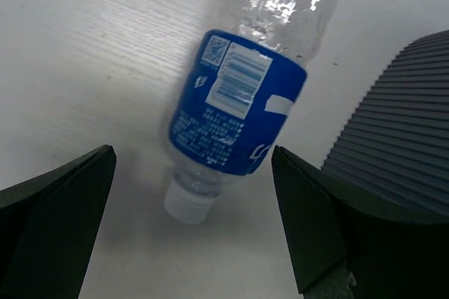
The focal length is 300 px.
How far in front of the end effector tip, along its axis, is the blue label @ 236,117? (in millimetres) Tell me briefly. Looks like 16 millimeters.
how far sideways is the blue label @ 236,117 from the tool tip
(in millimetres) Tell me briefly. Best guess: 22 millimeters to the right.
